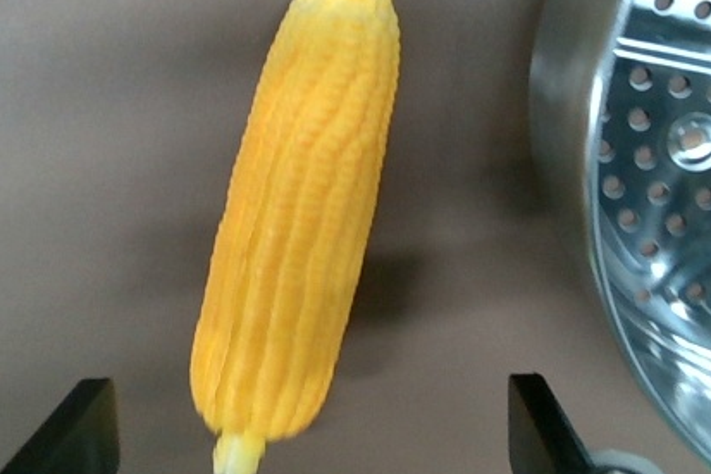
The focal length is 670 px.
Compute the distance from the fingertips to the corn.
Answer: The separation between the fingertips and the corn measures 0.062 m.
